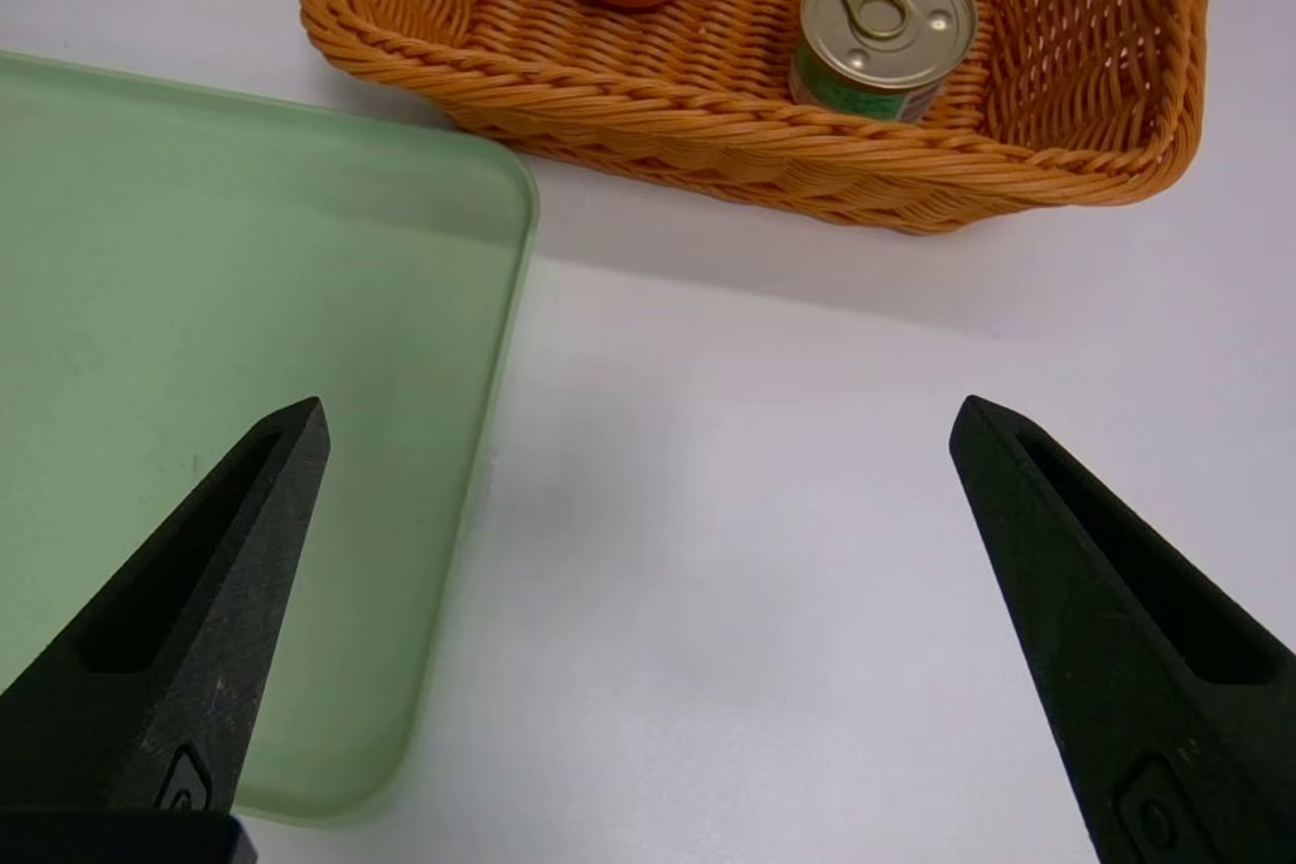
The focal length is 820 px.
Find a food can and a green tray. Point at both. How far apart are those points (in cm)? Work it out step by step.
Food can: at (881, 48), depth ~ 30.7 cm
Green tray: at (86, 260), depth ~ 33.2 cm
Gap in the image plane ~ 32.4 cm
Depth gap = 33.2 - 30.7 = 2.5 cm
Total distance = sqrt(gap in the image plane**2 + depth gap**2) = sqrt(32.4**2 + 2.5**2) = 32.5 cm
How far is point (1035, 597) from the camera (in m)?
0.095
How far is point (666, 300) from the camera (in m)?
0.335
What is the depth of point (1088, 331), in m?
0.335
